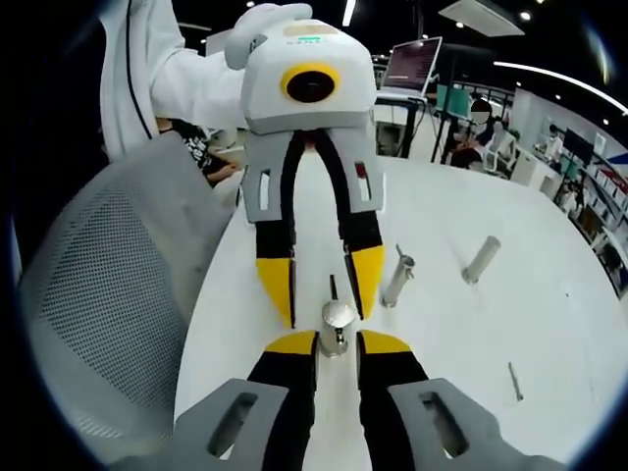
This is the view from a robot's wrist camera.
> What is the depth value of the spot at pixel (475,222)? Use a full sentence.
The distance between the lens and the spot at pixel (475,222) is 0.312 metres.
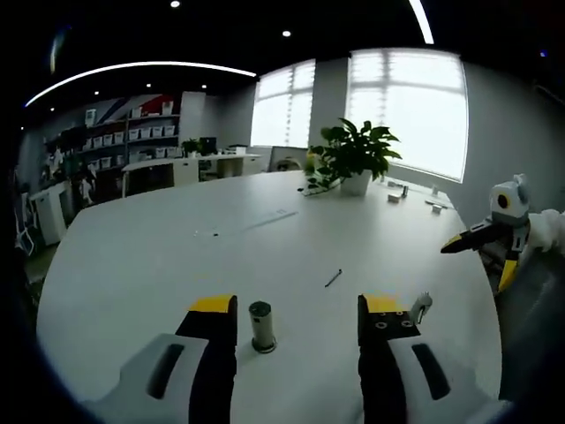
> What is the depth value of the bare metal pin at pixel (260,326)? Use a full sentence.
The distance between the lens and the bare metal pin at pixel (260,326) is 0.138 metres.
